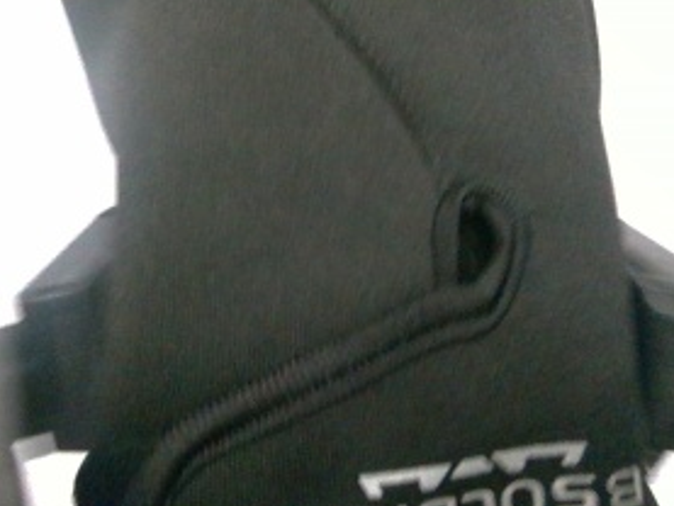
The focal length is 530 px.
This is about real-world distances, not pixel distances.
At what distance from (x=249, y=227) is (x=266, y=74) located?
26 mm

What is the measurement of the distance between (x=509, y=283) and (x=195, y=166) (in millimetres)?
50

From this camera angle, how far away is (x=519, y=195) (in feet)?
0.266

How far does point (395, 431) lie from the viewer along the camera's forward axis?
0.235 feet

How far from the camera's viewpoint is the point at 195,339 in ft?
0.246

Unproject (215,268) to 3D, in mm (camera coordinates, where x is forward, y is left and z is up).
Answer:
(77, 18, -2)

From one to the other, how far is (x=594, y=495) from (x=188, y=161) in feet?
0.243

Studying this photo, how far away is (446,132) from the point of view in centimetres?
8.3

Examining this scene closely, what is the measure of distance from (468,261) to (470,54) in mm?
35

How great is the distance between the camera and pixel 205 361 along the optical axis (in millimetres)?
74

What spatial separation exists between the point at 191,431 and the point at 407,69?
2.50 inches

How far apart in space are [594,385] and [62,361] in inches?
2.99

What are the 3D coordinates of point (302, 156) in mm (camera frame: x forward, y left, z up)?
(82, 5, 15)

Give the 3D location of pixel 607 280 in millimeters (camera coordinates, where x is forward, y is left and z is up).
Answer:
(80, -40, -4)

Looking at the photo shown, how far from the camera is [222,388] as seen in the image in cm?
7.4

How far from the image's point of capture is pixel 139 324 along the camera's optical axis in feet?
0.248

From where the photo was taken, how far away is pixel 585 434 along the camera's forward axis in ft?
0.237

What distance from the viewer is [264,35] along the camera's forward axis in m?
0.087
